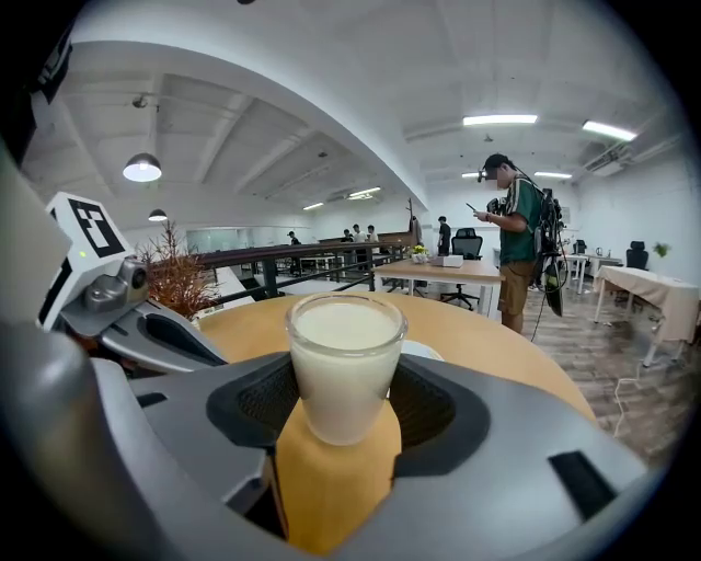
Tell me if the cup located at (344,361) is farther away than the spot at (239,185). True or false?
false

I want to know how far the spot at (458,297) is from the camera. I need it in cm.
228.6 centimeters

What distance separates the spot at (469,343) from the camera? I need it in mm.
295 millimeters

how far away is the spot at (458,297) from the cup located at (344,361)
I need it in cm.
284.1 centimeters

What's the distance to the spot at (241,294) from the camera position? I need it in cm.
79.0 centimeters

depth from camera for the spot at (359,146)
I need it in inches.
64.4 inches

